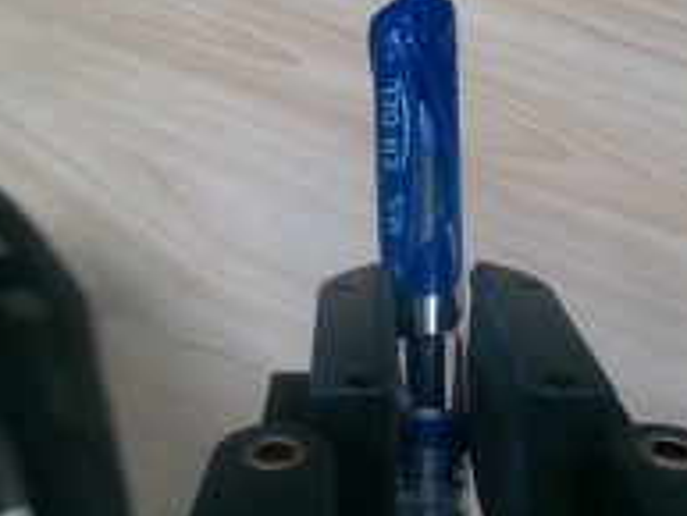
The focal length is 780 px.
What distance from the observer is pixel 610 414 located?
0.242 ft

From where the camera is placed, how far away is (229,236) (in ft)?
0.783

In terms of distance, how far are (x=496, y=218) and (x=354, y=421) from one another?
0.528 feet

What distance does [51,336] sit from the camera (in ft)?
0.559

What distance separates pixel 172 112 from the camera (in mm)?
268

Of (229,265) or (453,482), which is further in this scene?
(229,265)

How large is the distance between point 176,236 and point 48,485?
108 millimetres

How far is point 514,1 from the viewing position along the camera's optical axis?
0.269 metres

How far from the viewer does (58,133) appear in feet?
0.890

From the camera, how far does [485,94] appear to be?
0.251 metres

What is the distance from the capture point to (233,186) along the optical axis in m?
0.248

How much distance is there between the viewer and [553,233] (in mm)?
222

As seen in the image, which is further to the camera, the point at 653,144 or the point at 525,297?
the point at 653,144

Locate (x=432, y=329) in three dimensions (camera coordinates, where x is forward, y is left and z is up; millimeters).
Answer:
(96, -11, -9)

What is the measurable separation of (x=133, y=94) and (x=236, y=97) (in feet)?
0.126

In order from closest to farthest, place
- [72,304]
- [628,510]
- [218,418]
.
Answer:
1. [628,510]
2. [72,304]
3. [218,418]

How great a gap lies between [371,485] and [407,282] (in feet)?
0.097

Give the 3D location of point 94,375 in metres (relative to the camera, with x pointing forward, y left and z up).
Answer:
(0.183, 0.059, -0.028)

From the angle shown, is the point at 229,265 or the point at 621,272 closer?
the point at 621,272

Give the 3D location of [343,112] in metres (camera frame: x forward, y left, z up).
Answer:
(0.256, 0.000, 0.048)

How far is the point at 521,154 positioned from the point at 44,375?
0.150 m

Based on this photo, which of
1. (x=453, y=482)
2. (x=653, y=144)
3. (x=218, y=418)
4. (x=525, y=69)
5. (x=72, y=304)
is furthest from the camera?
(x=525, y=69)

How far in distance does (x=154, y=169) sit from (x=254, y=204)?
3.9cm
